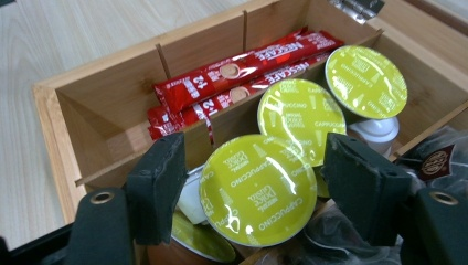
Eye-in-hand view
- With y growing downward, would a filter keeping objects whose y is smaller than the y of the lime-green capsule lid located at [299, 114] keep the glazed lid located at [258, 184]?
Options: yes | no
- no
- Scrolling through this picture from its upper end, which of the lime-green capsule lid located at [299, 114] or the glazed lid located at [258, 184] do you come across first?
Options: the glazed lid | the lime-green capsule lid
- the lime-green capsule lid
